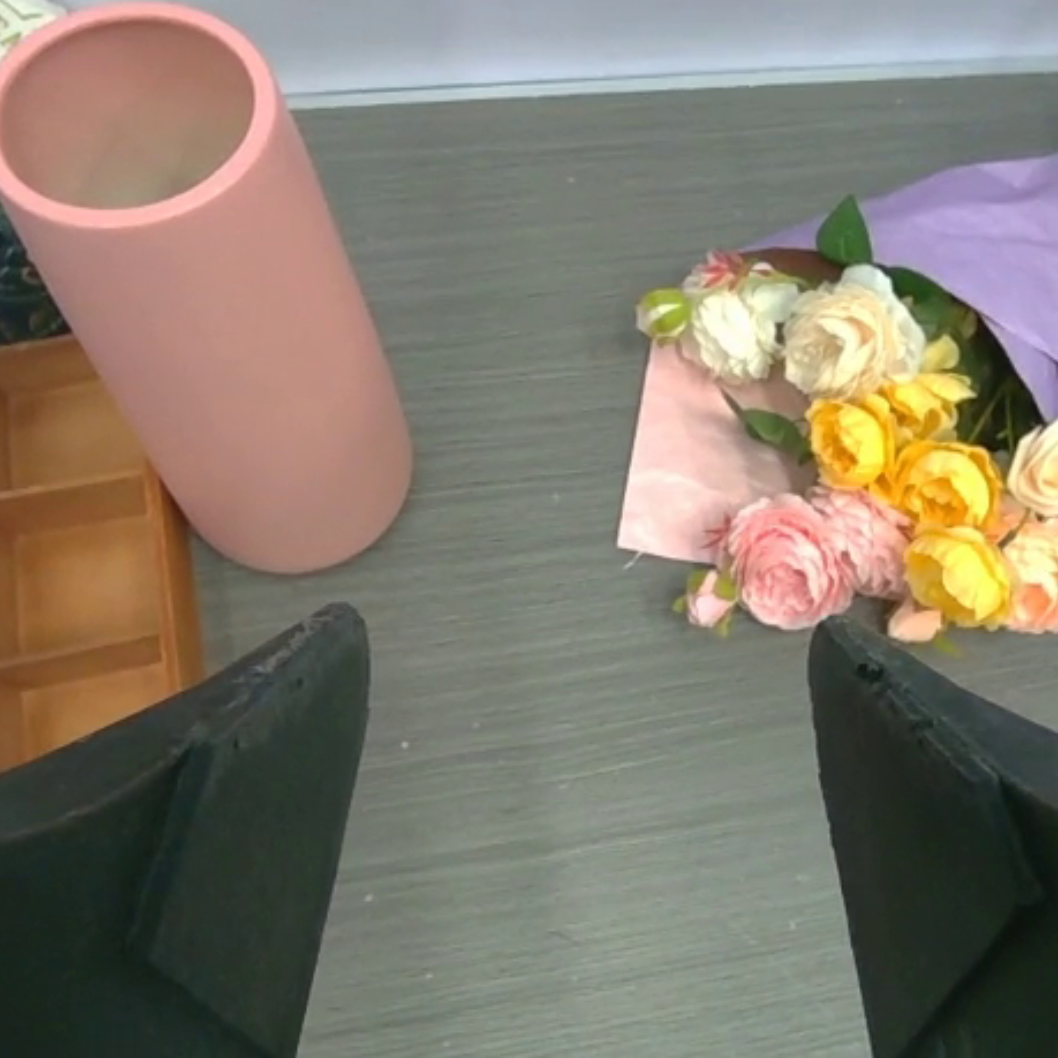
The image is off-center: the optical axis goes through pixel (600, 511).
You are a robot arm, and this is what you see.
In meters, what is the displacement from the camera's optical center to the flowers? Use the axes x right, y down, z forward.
(0.146, -0.020, 0.496)

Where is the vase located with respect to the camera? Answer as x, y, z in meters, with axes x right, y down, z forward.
(-0.123, -0.068, 0.316)

